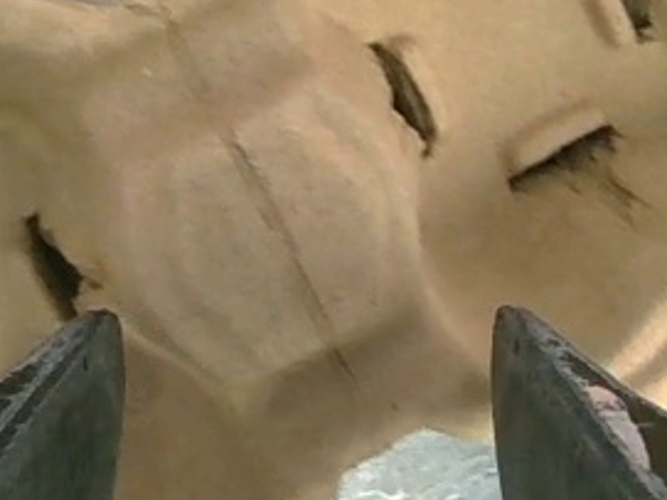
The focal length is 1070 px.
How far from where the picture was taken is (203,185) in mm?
133

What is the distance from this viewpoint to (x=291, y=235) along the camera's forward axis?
0.136 meters

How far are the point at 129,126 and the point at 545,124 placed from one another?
79 millimetres

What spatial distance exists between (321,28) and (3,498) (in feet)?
0.253

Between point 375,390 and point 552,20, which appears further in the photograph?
point 552,20

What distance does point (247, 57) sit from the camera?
0.131m

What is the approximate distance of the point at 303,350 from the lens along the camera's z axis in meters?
0.141

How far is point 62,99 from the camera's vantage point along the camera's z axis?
13.4 cm

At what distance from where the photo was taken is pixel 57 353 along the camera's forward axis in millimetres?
125

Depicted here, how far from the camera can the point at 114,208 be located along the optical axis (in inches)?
5.28

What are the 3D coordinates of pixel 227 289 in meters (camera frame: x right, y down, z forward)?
(-0.014, 0.005, 0.137)

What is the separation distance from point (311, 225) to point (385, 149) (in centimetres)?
1.4

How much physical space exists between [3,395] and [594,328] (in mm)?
89

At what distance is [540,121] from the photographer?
0.595 feet

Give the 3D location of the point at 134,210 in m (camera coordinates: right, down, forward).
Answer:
(-0.025, -0.005, 0.133)

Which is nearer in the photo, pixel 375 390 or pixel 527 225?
pixel 375 390

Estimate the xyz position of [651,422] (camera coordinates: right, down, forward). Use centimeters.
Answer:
(3.0, 1.6, 10.3)

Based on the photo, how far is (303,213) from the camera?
5.32 inches

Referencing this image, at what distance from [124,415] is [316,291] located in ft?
0.129

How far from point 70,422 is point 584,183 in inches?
4.04
